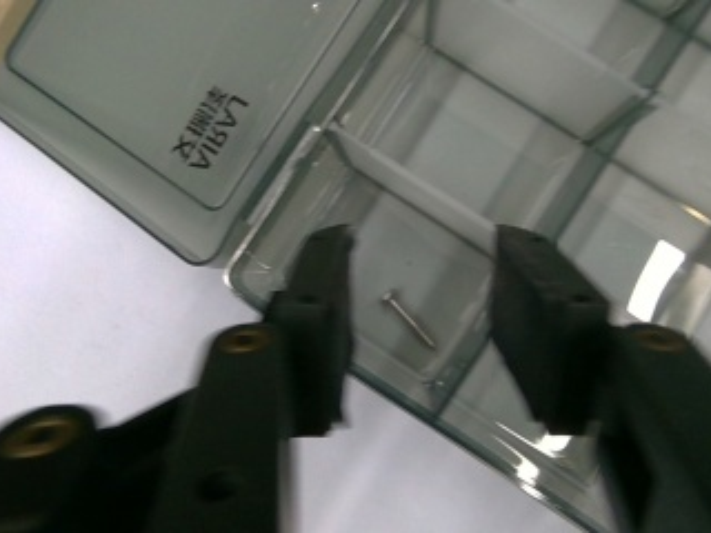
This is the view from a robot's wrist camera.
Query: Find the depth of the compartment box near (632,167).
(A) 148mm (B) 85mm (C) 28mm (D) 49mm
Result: A
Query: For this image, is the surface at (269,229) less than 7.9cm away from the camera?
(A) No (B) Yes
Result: A
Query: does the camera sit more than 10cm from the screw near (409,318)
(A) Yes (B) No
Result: A
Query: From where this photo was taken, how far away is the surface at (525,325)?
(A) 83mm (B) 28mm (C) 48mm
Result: A
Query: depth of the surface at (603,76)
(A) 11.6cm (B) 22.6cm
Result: A
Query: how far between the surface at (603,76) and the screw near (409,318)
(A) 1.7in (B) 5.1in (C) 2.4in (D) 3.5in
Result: D
